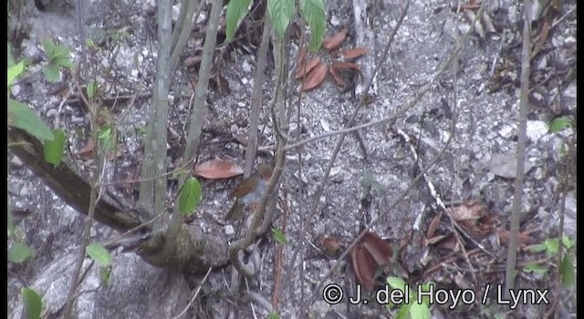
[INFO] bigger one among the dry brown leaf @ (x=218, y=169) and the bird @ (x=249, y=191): the bird
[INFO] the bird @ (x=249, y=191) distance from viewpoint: 2.3 m
